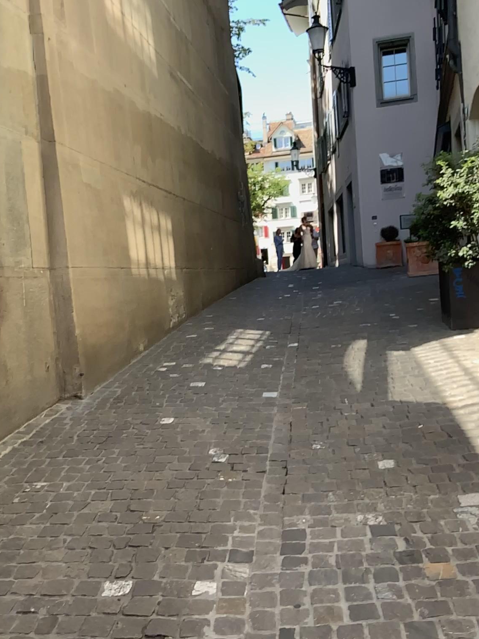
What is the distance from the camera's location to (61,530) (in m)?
2.95

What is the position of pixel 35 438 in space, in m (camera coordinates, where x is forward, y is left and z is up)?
(4.14, 1.24, -0.73)

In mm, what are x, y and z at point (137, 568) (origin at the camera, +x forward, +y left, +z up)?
(2609, 393, -957)

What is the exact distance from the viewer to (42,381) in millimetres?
4721

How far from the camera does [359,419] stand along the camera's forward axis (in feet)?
13.5

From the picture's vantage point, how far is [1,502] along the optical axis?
3262 mm

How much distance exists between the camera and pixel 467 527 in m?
2.68

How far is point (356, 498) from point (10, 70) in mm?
3497

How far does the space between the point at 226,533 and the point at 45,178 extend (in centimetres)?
308

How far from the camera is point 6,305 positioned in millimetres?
4291

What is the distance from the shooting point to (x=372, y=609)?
225cm

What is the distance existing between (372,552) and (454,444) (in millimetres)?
1120

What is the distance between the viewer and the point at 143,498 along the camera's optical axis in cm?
322

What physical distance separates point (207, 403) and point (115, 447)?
0.93m

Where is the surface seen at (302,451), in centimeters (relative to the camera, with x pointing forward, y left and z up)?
(370, -34, -71)

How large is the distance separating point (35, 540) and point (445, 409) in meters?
2.41

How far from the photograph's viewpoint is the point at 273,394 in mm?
4800
